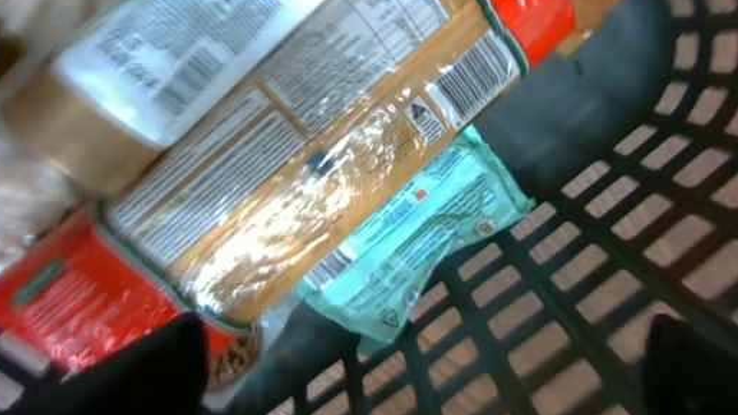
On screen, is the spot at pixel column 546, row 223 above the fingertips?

Yes.

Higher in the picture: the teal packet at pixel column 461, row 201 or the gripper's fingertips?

The teal packet at pixel column 461, row 201 is higher in the picture.

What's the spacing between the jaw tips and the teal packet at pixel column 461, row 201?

My estimate: 0.151 m.

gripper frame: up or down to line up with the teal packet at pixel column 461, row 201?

You'd move down.

